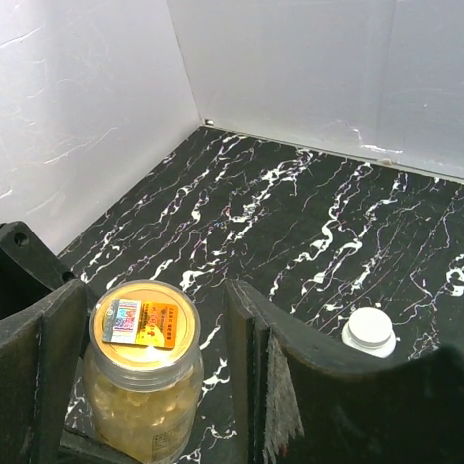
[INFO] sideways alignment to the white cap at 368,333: 7.7 in to the right
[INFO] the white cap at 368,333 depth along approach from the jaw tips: 3.4 in
